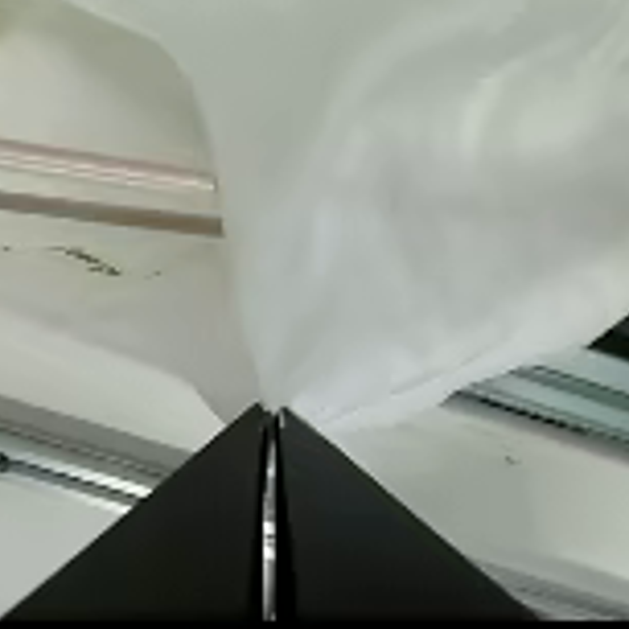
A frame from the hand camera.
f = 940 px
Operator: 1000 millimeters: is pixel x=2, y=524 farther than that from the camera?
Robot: nope
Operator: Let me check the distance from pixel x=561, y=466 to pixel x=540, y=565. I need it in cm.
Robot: A straight line from pixel x=561, y=466 to pixel x=540, y=565 would be 5.7 centimeters long.
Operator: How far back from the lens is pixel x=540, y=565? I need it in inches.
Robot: The camera sees pixel x=540, y=565 at a depth of 18.5 inches.
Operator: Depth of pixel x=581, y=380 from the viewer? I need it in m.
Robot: The z-distance from the camera to pixel x=581, y=380 is 0.430 meters.
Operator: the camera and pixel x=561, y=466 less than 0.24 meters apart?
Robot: nope
